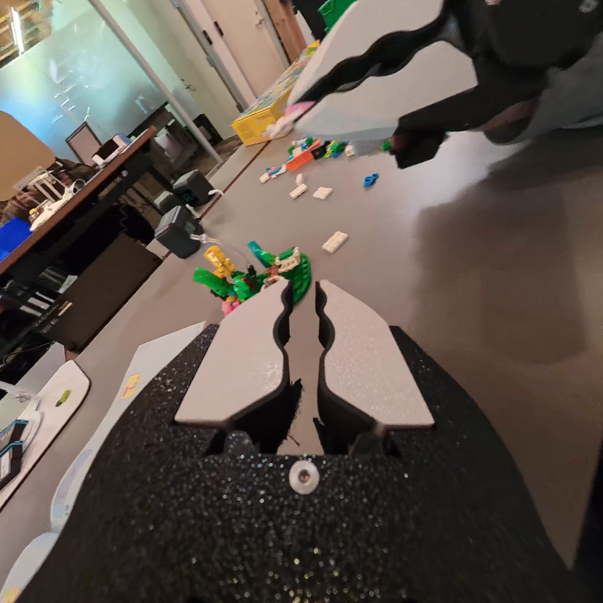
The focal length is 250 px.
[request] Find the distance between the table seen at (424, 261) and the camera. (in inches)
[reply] 7.8 in
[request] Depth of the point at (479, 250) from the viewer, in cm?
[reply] 18.0 cm
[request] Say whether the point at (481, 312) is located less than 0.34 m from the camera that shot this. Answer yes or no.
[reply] Yes
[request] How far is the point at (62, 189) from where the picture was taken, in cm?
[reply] 148.2 cm
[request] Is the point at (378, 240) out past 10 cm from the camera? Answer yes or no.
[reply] Yes
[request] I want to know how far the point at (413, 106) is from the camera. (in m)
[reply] 0.128 m
